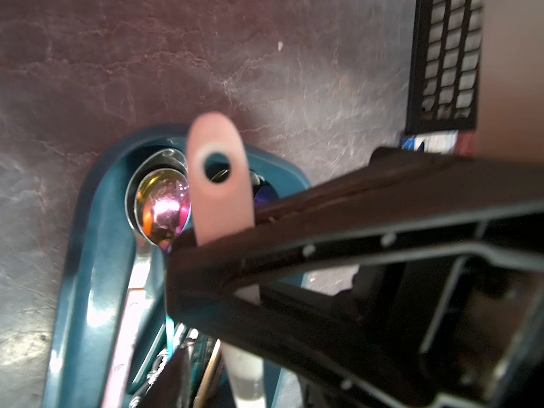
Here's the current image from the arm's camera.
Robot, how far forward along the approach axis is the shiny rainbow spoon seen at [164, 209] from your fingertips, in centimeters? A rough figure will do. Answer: 9 centimeters ahead.
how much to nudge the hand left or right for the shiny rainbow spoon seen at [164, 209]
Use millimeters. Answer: For the shiny rainbow spoon seen at [164, 209]: 56 millimeters left.
